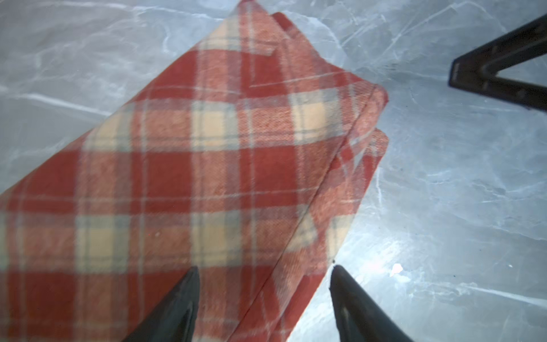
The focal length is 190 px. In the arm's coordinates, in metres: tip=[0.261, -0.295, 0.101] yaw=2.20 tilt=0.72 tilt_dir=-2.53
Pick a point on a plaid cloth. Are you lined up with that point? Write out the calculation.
Plaid cloth: pixel (221, 177)
Going straight down, the gripper lands at: (264, 255)
Error right in the image ≈ -0.037 m
Error up in the image ≈ 0.059 m
Image right, in the arm's axes = (cos(yaw), sin(yaw)) = (cos(2.20), sin(2.20)) = (-0.589, 0.808)
Image up, in the arm's axes = (-sin(yaw), cos(yaw)) = (-0.808, -0.589)
Move = error right * image right + error up * image up = -0.037 * (-0.589, 0.808) + 0.059 * (-0.808, -0.589) = (-0.026, -0.065) m
New position = tip + move = (0.261, -0.295) + (-0.026, -0.065) = (0.235, -0.360) m
Length of the move = sqrt((-0.026)^2 + (-0.065)^2) = 0.070 m
Lined up (within 0.02 m)? 0.070 >= 0.02, so no
